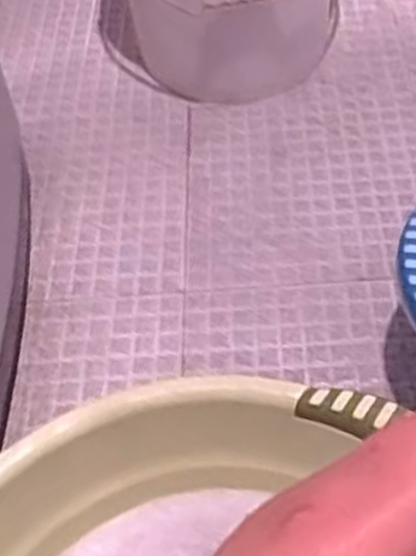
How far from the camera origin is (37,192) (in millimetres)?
1049

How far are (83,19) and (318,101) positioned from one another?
389mm

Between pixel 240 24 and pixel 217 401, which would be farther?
pixel 240 24

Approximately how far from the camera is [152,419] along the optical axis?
651mm

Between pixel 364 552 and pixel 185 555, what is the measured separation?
0.448 meters

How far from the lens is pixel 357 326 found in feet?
2.947

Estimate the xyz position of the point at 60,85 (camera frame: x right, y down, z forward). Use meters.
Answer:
(-0.201, -0.263, 1.172)

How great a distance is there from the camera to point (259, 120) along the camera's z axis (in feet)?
3.582

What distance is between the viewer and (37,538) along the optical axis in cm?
64.4

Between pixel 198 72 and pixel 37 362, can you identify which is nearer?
pixel 37 362

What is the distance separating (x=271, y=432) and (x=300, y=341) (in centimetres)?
24.0

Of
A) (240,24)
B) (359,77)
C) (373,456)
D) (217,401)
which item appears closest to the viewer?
(373,456)

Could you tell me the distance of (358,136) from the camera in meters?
1.059

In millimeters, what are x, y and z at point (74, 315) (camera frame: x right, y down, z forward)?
(-141, 38, 938)

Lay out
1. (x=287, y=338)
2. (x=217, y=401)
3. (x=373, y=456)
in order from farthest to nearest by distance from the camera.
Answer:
(x=287, y=338)
(x=217, y=401)
(x=373, y=456)

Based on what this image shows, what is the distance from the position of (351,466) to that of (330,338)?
1.988ft

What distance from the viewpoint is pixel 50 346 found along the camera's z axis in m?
0.917

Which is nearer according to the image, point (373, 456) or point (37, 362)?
point (373, 456)

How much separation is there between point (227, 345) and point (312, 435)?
0.817 ft

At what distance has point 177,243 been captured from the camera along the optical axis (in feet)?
3.226

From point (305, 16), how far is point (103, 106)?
29.5cm

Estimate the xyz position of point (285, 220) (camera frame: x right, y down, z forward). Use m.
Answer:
(0.088, -0.066, 0.984)

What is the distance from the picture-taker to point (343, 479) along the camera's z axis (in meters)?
0.289
